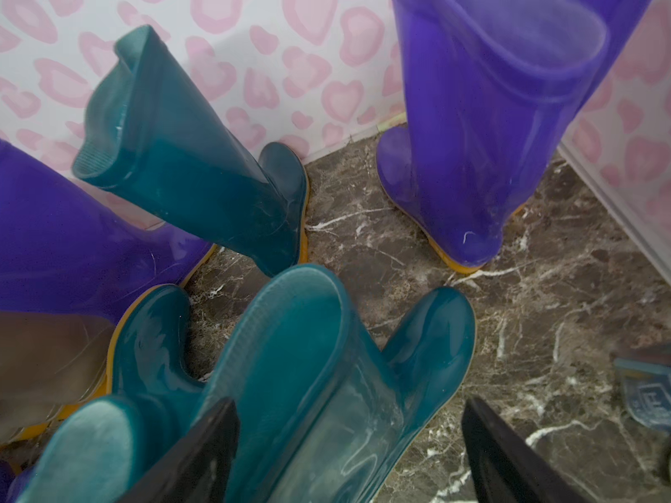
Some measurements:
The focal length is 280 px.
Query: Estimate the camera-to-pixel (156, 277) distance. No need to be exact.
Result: Maybe 17 in.
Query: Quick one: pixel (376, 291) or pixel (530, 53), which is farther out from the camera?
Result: Pixel (376, 291) is the more distant one.
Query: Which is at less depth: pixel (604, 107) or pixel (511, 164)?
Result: Should be pixel (511, 164).
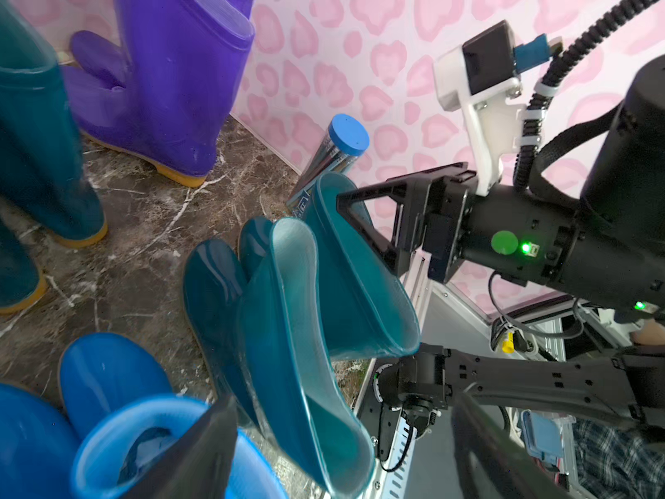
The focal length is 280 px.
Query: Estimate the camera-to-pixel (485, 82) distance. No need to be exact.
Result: Maybe 7 in.
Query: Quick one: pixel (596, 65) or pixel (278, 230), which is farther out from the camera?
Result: Pixel (596, 65) is the more distant one.
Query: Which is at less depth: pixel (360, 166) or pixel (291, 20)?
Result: Should be pixel (291, 20).
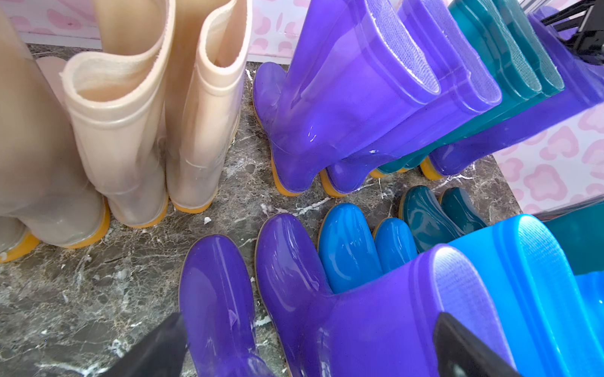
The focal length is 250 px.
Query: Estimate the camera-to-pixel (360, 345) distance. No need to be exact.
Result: Maybe 7 in.
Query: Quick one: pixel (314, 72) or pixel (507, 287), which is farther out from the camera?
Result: Pixel (314, 72) is the more distant one.
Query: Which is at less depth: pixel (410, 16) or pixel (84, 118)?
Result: Should be pixel (84, 118).
